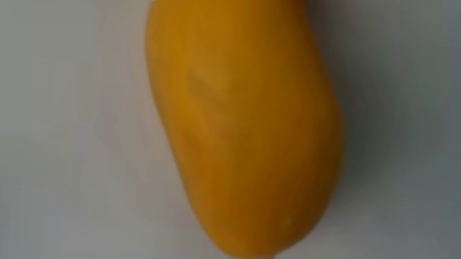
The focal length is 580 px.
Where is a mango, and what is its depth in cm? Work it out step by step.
Position in the image: (245, 103)
Opposite edges: (161, 122), (323, 68)
Size in pixels = √((323 - 161)² + (122 - 68)²) = 171 px
Actual size ≈ 5.2 cm
Distance = focal length × actual size / size in pixels = 580 × 5.2 / 171 = 17.6 cm
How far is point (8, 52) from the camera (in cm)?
20.9
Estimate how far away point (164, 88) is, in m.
0.179
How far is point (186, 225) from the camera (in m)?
0.230
